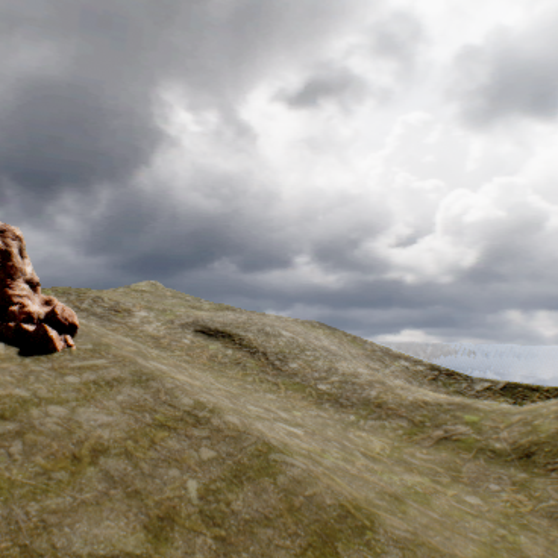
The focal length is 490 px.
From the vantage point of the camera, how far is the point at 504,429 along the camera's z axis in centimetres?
3098

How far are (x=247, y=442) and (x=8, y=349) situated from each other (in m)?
10.1

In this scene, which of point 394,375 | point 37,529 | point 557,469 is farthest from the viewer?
point 394,375

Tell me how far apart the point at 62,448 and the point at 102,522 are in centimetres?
294

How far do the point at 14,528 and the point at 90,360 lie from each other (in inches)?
362

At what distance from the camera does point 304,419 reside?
1127 inches

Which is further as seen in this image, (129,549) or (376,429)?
(376,429)

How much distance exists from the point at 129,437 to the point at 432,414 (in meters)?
22.5

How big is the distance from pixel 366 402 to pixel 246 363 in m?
9.56

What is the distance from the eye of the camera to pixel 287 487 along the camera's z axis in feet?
51.9

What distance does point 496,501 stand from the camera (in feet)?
77.1

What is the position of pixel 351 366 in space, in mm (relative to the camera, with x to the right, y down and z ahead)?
(5812, 7029, 42768)

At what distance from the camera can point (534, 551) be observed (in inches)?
750

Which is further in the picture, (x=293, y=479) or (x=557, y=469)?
(x=557, y=469)

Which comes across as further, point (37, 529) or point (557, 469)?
point (557, 469)

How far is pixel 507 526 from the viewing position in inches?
807

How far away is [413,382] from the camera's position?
52.3 m

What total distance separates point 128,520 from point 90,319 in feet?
104

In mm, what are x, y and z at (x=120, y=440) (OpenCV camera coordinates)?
(-5045, 4977, 15702)

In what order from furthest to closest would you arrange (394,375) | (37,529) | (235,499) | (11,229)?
(394,375) → (11,229) → (235,499) → (37,529)

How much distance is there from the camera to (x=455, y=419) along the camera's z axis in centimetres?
3235

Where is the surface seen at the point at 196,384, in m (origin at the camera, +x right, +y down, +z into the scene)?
(-3.86, 4.67, 22.68)

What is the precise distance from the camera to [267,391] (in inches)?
1332
